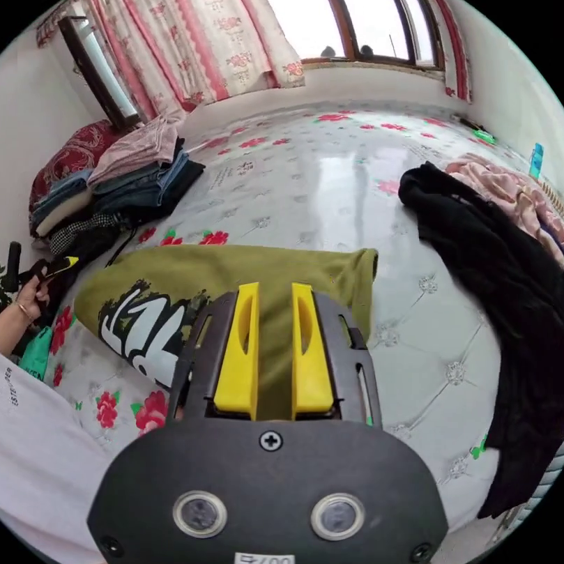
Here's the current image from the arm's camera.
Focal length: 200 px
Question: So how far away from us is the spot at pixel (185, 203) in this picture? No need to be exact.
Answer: 835 mm

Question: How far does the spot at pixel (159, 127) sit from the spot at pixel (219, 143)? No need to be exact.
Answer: 919 mm

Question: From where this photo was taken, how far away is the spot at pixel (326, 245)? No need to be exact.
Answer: 491 mm

